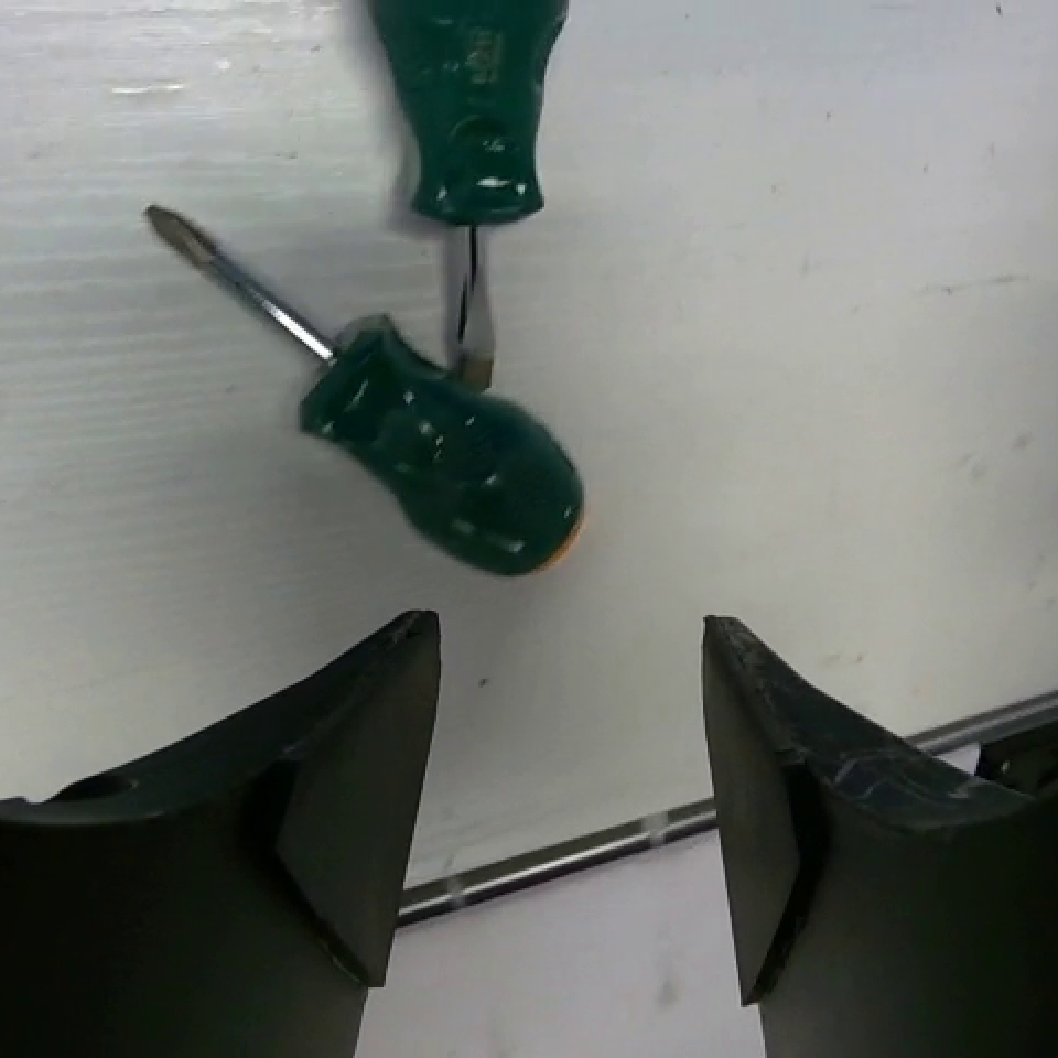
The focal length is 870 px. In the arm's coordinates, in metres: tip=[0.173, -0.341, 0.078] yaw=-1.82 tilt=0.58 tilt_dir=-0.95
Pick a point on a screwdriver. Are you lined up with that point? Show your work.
Screwdriver: pixel (486, 483)
Spot straight below the gripper: (508, 552)
Gap right in the picture: about -0.004 m
Gap up in the picture: about 0.015 m
Picture right, in the arm's axes = (cos(yaw), sin(yaw)) = (cos(-1.82), sin(-1.82)) = (-0.247, -0.969)
Picture up, in the arm's axes = (-sin(yaw), cos(yaw)) = (0.969, -0.247)
Move = gap right * picture right + gap up * picture up = -0.004 * (-0.247, -0.969) + 0.015 * (0.969, -0.247) = (0.016, 0.000) m
Goal = tip + move = (0.173, -0.341) + (0.016, 0.000) = (0.189, -0.341) m
Length of the move = sqrt(0.016^2 + 0.000^2) = 0.016 m
Lined up (within 0.02 m)? 0.016 < 0.02, so yes
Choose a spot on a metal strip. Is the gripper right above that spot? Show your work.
Metal strip: pixel (450, 893)
Spot straight below the gripper: (508, 552)
Gap right in the picture: about -0.014 m
Gap up in the picture: about -0.127 m
Picture right, in the arm's axes = (cos(yaw), sin(yaw)) = (cos(-1.82), sin(-1.82)) = (-0.247, -0.969)
Picture up, in the arm's axes = (-sin(yaw), cos(yaw)) = (0.969, -0.247)
Move = gap right * picture right + gap up * picture up = -0.014 * (-0.247, -0.969) + (-0.127) * (0.969, -0.247) = (-0.120, 0.045) m
Goal = tip + move = (0.173, -0.341) + (-0.120, 0.045) = (0.053, -0.296) m
Length of the move = sqrt((-0.120)^2 + 0.045^2) = 0.128 m
Lined up (within 0.02 m)? 0.128 >= 0.02, so no
